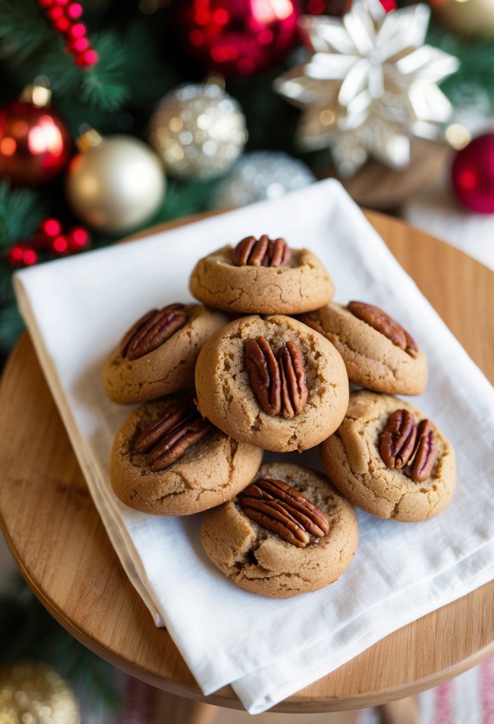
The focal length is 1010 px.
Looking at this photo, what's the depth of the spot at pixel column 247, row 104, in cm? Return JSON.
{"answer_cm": 64.1}
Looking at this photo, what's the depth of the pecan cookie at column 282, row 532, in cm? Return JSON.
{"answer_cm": 40.8}
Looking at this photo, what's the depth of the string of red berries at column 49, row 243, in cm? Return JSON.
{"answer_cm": 55.6}
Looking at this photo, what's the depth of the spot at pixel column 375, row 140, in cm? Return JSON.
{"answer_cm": 59.4}
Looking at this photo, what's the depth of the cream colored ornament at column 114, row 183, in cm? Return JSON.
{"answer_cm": 54.7}
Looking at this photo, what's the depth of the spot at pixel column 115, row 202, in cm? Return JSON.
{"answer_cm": 55.1}
